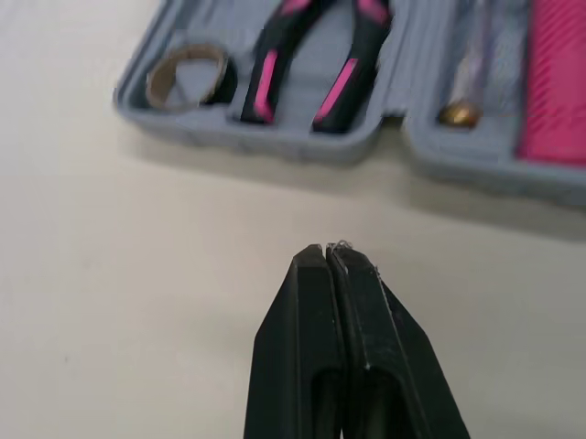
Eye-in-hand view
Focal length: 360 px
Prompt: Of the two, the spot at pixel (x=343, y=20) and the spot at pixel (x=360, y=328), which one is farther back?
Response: the spot at pixel (x=343, y=20)

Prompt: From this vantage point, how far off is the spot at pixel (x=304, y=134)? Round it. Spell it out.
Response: thirteen centimetres

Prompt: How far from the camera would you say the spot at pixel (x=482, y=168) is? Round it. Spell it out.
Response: eleven centimetres

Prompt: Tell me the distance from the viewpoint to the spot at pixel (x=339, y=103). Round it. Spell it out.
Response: fourteen centimetres

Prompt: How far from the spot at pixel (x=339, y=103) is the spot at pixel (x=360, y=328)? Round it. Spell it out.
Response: ten centimetres

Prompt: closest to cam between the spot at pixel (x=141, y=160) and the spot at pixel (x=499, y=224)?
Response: the spot at pixel (x=499, y=224)

